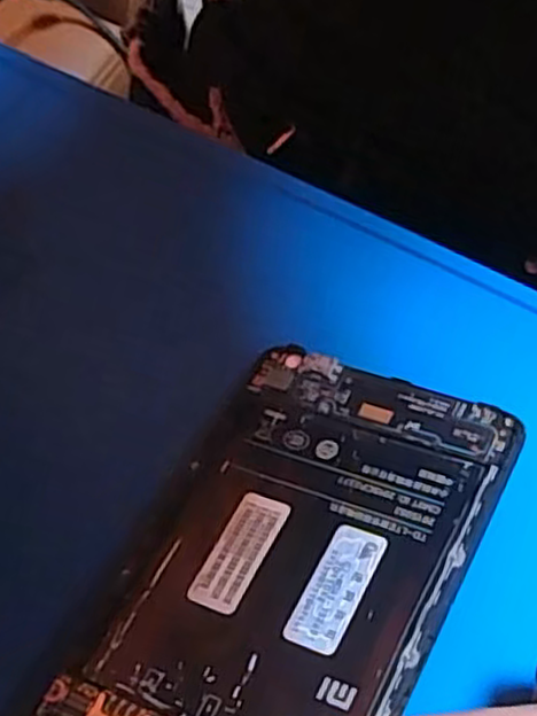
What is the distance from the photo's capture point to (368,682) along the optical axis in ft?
0.53

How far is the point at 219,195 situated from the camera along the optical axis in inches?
10.33

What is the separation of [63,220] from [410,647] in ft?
0.53

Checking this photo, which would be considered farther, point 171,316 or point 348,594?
point 171,316

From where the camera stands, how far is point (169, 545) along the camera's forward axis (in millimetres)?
195

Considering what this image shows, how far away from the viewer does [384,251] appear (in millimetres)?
252

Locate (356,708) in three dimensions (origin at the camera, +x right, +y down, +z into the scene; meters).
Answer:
(0.017, 0.071, 0.158)

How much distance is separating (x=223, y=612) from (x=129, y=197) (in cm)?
13.2

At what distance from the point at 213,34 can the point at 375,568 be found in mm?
328

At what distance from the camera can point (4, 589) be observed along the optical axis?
0.675 feet

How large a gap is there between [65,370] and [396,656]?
0.12m

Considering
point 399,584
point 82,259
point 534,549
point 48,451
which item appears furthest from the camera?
point 82,259

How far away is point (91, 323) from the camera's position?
0.25m

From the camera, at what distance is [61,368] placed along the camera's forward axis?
0.24 metres

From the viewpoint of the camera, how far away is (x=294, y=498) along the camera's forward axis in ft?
0.65

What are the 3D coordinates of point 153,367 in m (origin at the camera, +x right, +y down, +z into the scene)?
(-0.032, 0.004, 0.242)

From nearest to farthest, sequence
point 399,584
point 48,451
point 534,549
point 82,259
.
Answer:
point 399,584 < point 534,549 < point 48,451 < point 82,259

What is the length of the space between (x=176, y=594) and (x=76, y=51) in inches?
25.51

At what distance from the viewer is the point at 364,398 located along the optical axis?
0.21 m

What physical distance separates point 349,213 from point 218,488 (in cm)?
9.8

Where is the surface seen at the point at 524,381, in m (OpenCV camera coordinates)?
(0.069, 0.006, 0.223)

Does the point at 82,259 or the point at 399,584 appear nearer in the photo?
the point at 399,584
